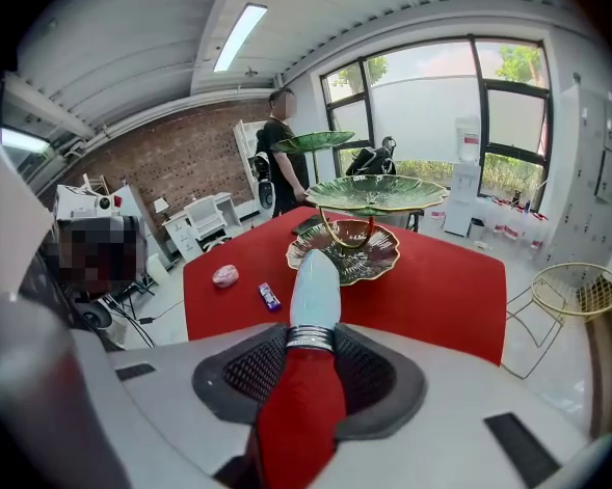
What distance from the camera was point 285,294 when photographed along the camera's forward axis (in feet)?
1.052

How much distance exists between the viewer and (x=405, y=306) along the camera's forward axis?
0.233 m

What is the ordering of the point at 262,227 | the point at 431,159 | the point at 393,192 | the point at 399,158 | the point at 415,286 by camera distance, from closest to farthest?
1. the point at 393,192
2. the point at 415,286
3. the point at 262,227
4. the point at 431,159
5. the point at 399,158

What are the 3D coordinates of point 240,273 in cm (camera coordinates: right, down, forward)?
(-18.2, 8.1, 41.5)

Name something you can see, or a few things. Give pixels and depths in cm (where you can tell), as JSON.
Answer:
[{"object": "pale blue tube", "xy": [316, 290]}, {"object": "tiered dish", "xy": [378, 257], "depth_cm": 30.7}]

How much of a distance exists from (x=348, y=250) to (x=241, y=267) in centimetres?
30.5

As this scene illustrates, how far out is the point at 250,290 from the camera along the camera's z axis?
0.352 m

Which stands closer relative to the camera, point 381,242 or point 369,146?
point 381,242

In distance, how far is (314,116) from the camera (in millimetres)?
2592

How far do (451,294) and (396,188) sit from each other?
22.6 cm

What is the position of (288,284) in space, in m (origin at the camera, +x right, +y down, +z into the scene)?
(-0.040, 0.091, 0.343)

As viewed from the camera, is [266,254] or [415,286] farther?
[266,254]

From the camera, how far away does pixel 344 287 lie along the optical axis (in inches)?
11.91

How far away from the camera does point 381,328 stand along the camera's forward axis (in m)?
0.214

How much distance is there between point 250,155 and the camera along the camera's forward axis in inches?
112.12

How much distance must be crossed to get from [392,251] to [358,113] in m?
3.126

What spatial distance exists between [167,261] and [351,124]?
407.3 centimetres

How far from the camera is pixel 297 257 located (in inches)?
13.93
